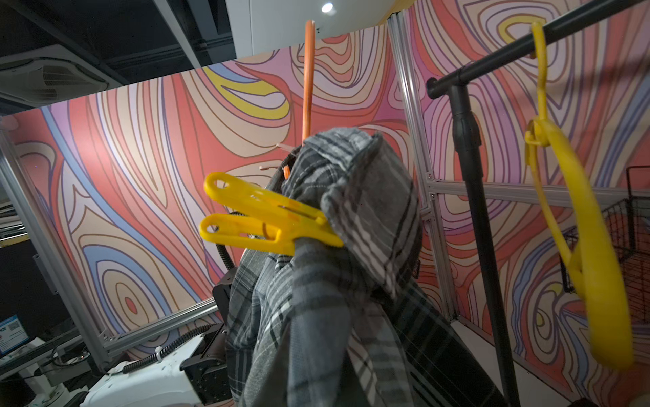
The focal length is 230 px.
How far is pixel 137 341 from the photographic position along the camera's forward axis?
23.50 inches

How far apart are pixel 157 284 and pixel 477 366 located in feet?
2.400

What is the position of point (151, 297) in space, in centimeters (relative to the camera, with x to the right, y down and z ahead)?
(-43.8, 23.7, 61.2)

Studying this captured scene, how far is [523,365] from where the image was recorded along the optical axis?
0.614 meters

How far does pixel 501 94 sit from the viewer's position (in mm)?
508

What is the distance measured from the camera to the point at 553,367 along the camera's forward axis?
569mm

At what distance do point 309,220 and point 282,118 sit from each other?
0.605 meters

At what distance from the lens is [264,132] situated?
635mm

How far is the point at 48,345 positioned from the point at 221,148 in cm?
71.6

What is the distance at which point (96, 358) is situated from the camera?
0.570 metres

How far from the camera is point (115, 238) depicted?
1.896ft

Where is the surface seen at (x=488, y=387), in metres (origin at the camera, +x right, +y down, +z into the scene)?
(0.049, 0.048, 0.064)

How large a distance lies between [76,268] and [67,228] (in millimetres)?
95

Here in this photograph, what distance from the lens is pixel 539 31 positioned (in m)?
0.214

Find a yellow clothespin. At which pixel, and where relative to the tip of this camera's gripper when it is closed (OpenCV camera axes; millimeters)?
(263, 225), offset (-26, -42, 0)

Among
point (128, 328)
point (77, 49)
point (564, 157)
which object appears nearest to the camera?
point (564, 157)

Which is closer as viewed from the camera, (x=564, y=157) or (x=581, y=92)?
(x=564, y=157)

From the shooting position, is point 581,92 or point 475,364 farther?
point 581,92
